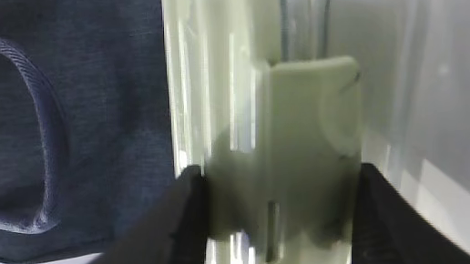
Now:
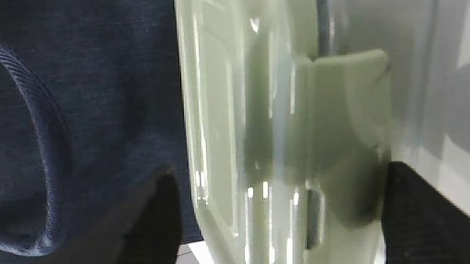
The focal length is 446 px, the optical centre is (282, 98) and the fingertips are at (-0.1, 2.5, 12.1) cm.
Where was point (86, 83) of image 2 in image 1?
[88, 83]
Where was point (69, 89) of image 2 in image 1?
[73, 88]
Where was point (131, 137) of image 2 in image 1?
[127, 132]
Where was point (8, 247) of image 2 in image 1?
[10, 225]
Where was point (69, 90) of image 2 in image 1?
[73, 89]
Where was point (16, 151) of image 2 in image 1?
[24, 142]
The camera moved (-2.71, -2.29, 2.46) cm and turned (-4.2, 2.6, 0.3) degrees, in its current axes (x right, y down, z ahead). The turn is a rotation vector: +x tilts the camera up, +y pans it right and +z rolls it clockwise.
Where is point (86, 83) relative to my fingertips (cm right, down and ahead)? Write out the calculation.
Match in image 1: (88, 83)
Lens distortion: small
Corrected for the turn = (88, 83) rotated by (4.2, -2.6, -0.3) degrees = (62, 51)
Disparity in y = 51 − 83 = -32 px
Pixels from centre = 51 − 98 = -47 px
Depth = (focal length × move down − pixels from centre × move ahead) / disparity = (446 × (-2.29) − (-47) × 2.46) / (-32) = (-1021.34 − (-115.62)) / (-32) = -905.72 / (-32) = 28.3 cm
Right of the camera = (x − centre x) × depth / focal length = (86 − 282) × 28.3 / 446 = -12.4 cm
Down from the camera = (y − centre y) × depth / focal length = (83 − 98) × 28.3 / 446 = -1.0 cm
Offset = (right, down, depth) − fingertips = (-12.4, -1.0, 28.3) − (-0.1, 2.5, 12.1) = (-12.3, -3.5, 16.2) cm
If I closed now, would that point be between the fingertips? no
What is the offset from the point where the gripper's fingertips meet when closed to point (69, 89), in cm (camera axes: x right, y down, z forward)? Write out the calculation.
Match in image 1: (73, 88)
Lens distortion: small
Corrected for the turn = (73, 88) rotated by (4.2, -2.6, -0.3) degrees = (47, 56)
Disparity in y = 56 − 89 = -33 px
Pixels from centre = 56 − 98 = -42 px
Depth = (focal length × move down − pixels from centre × move ahead) / disparity = (446 × (-2.29) − (-42) × 2.46) / (-33) = (-1021.34 − (-103.32)) / (-33) = -918.02 / (-33) = 27.8 cm
Right of the camera = (x − centre x) × depth / focal length = (69 − 282) × 27.8 / 446 = -13.3 cm
Down from the camera = (y − centre y) × depth / focal length = (89 − 98) × 27.8 / 446 = -0.6 cm
Offset = (right, down, depth) − fingertips = (-13.3, -0.6, 27.8) − (-0.1, 2.5, 12.1) = (-13.2, -3.1, 15.7) cm
If I closed now, would that point be between the fingertips? no
